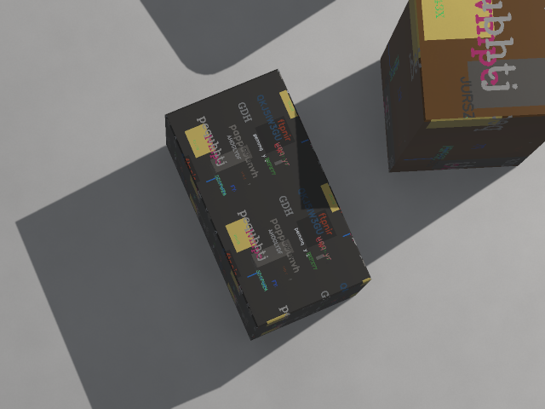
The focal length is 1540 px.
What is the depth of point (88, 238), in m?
0.88
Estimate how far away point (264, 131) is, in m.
0.81
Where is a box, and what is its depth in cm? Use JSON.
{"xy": [265, 204], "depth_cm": 80.6}
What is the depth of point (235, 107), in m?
0.81
